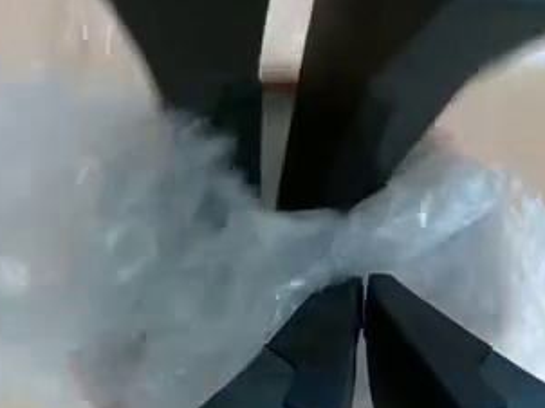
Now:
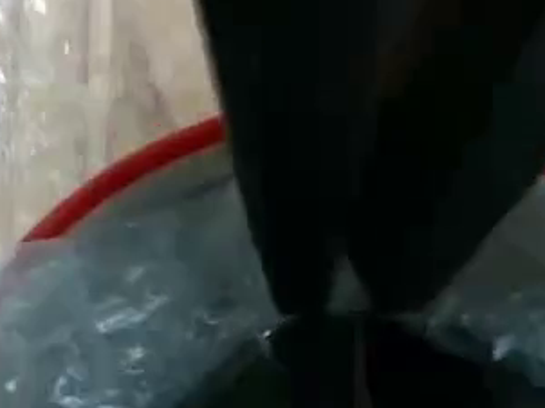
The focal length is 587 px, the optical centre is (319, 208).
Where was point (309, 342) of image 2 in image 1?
on the gripper
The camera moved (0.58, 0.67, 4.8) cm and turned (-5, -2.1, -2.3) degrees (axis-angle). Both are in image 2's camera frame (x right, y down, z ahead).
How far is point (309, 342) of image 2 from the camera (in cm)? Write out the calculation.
Match in image 1: it moves with the camera, so can't triangulate
Depth ≈ 7.6 cm
